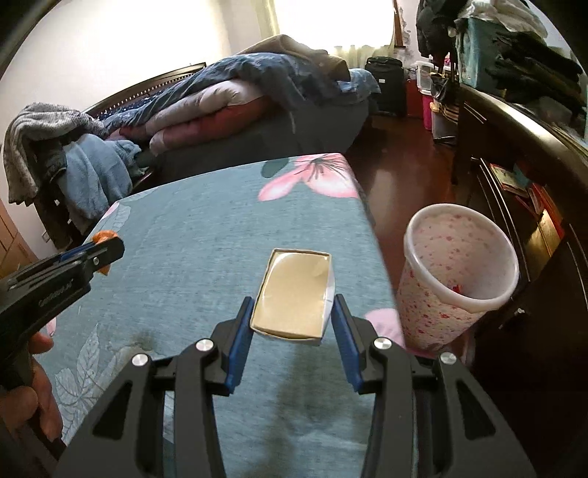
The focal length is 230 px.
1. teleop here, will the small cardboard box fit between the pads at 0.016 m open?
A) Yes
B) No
B)
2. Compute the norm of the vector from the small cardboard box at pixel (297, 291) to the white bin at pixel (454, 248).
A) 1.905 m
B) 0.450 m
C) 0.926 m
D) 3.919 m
B)
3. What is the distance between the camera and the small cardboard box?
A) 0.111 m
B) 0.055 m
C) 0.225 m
A)
